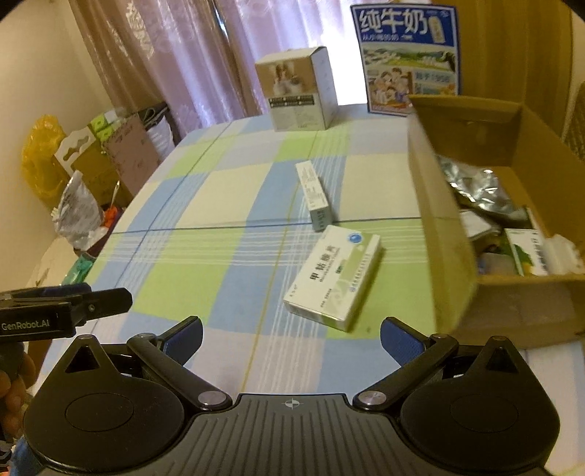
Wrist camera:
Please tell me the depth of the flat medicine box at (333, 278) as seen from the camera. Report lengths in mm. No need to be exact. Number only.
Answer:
289
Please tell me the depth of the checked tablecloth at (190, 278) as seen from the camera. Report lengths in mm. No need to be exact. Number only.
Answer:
374
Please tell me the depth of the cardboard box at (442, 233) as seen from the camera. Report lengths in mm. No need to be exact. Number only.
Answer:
214
